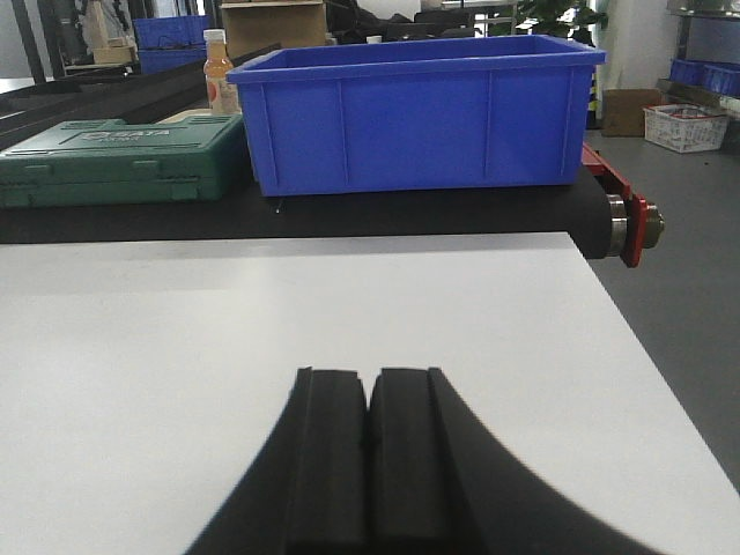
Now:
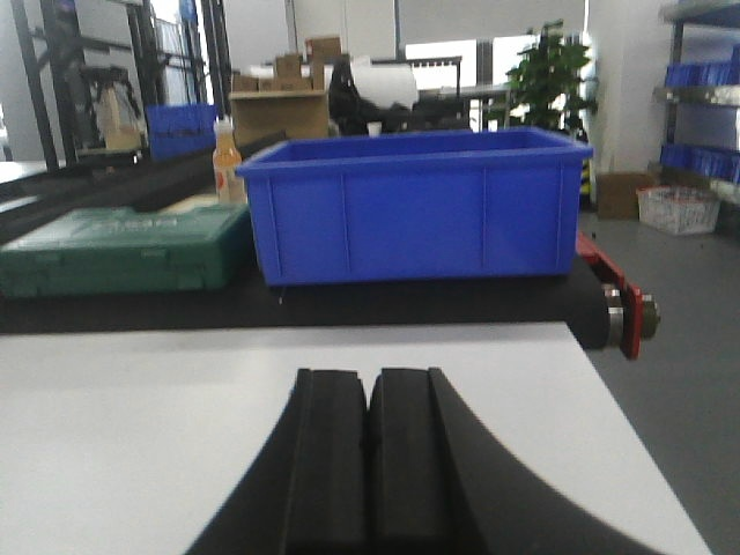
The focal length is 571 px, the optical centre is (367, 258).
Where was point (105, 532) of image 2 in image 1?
[109, 427]
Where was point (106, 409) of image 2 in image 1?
[106, 315]
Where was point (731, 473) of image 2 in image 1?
[720, 385]
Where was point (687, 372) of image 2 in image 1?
[683, 290]
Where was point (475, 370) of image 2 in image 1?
[475, 278]
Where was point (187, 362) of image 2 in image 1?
[186, 271]
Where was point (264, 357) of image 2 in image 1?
[262, 267]
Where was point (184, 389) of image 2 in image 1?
[183, 296]
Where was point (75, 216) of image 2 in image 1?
[64, 127]
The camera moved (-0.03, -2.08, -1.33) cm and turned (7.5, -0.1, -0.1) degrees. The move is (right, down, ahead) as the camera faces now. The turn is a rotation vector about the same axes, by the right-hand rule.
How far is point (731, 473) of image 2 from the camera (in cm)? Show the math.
Match in image 1: (720, 385)
Lens distortion: small
Corrected for the turn = (720, 385) rotated by (-7.5, 0.1, 0.1) degrees = (735, 467)
Parallax in y = 467 − 473 = -6 px, too small to triangulate
Depth ≈ 160.1 cm
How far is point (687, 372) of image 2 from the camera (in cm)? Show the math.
Match in image 1: (683, 290)
Lens distortion: small
Corrected for the turn = (683, 290) rotated by (-7.5, 0.1, 0.1) degrees = (689, 367)
Parallax in y = 367 − 372 = -5 px, too small to triangulate
Depth ≈ 214.4 cm
